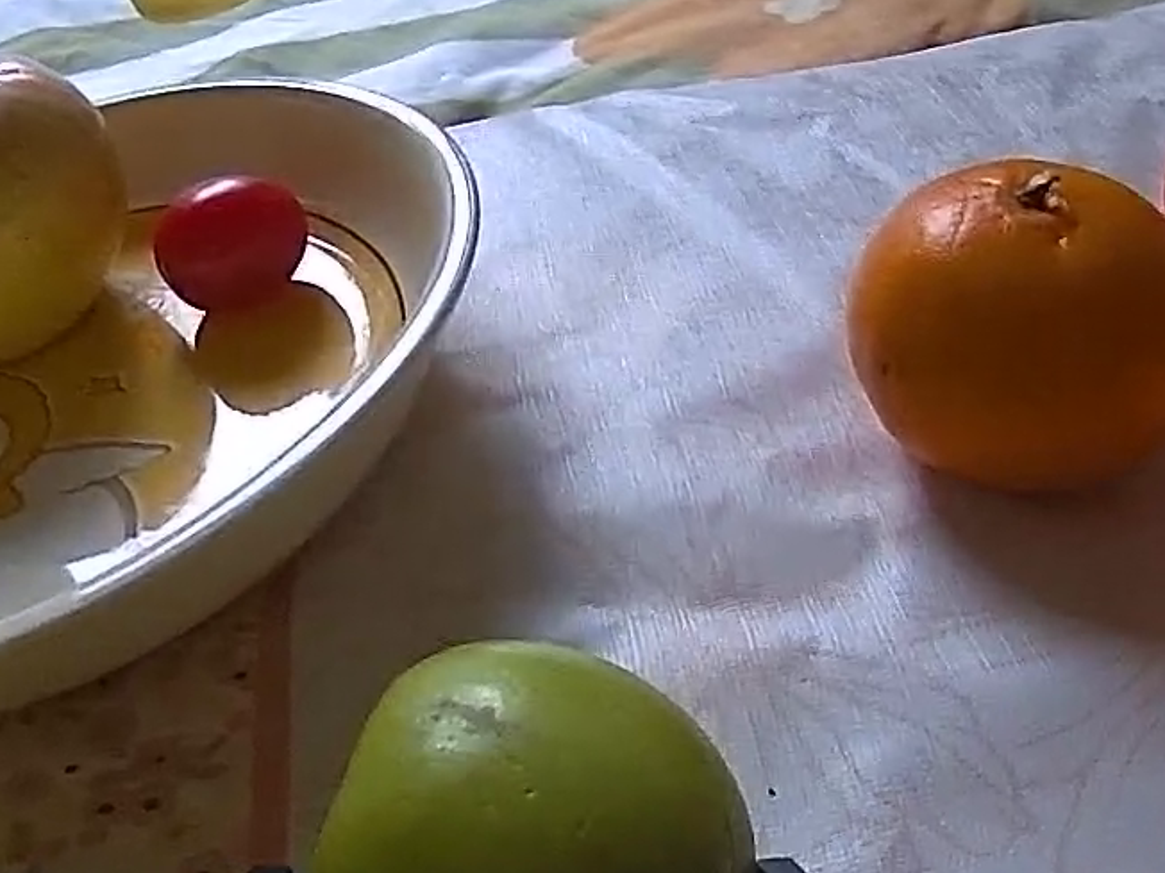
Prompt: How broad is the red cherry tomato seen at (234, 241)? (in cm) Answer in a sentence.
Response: The real-world width of the red cherry tomato seen at (234, 241) is close to 3.3cm.

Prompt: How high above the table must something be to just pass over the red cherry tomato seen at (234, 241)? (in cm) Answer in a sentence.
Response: Measured up from the table, the highest point of the red cherry tomato seen at (234, 241) is at 3.0cm.

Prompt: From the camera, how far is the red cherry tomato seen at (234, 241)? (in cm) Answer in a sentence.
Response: The z-distance from the camera to the red cherry tomato seen at (234, 241) is 26.8cm.

